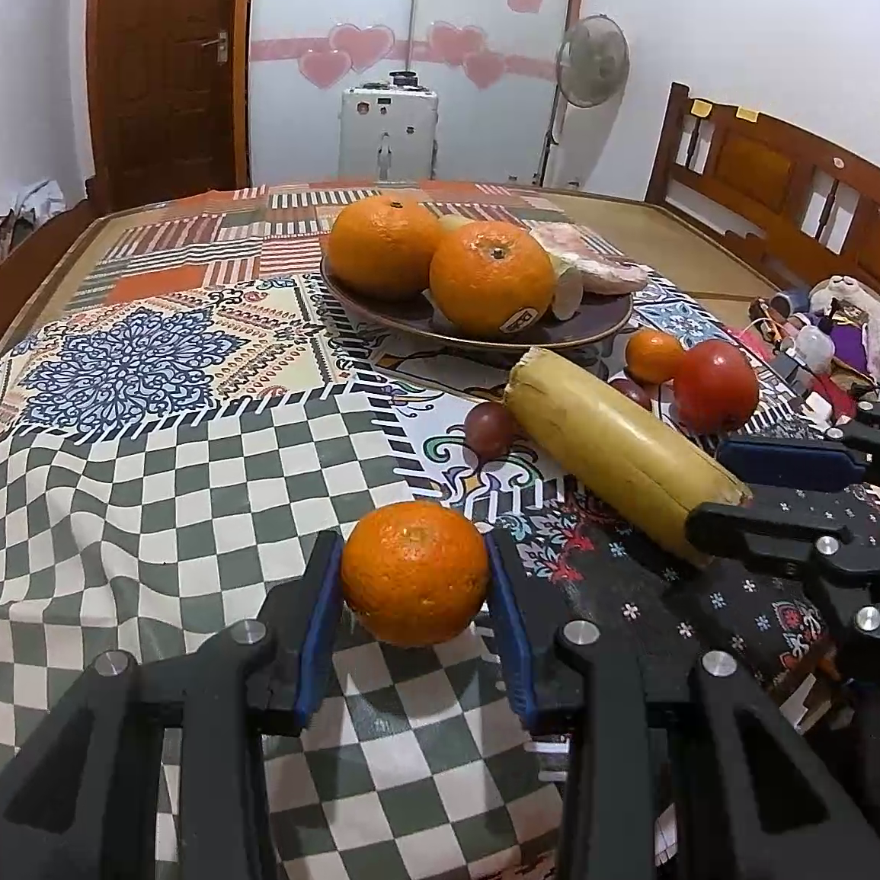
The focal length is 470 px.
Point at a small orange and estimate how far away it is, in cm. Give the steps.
Position in the image: (414, 568)
Edges: (340, 574), (488, 574)
Span in the image = 488 − 340 = 148 px
Real span ≈ 3.4 cm
Depth = focal length × real span ÷ span in the image = 470 × 3.4 ÷ 148 = 10.8 cm
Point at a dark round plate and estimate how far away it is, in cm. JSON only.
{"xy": [600, 317], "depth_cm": 26.0}
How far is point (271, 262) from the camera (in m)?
0.761
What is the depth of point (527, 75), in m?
1.734
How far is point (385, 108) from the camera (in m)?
1.441
